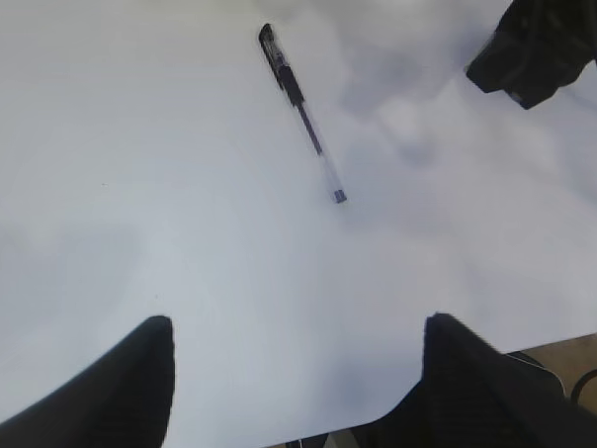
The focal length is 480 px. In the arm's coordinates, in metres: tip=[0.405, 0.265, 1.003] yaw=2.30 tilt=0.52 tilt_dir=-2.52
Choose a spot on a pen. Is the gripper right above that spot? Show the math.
Pen: pixel (278, 63)
Going straight down, the gripper lands at: (275, 314)
Error right in the image ≈ 0.000 m
Error up in the image ≈ 0.191 m
Image right, in the arm's axes = (cos(yaw), sin(yaw)) = (cos(2.30), sin(2.30)) = (-0.666, 0.746)
Image up, in the arm's axes = (-sin(yaw), cos(yaw)) = (-0.746, -0.666)
Move = error right * image right + error up * image up = 0.000 * (-0.666, 0.746) + 0.191 * (-0.746, -0.666) = (-0.142, -0.127) m
Goal = tip + move = (0.405, 0.265) + (-0.142, -0.127) = (0.263, 0.138) m
Length of the move = sqrt((-0.142)^2 + (-0.127)^2) = 0.191 m
Lined up (within 0.02 m)? 0.191 >= 0.02, so no
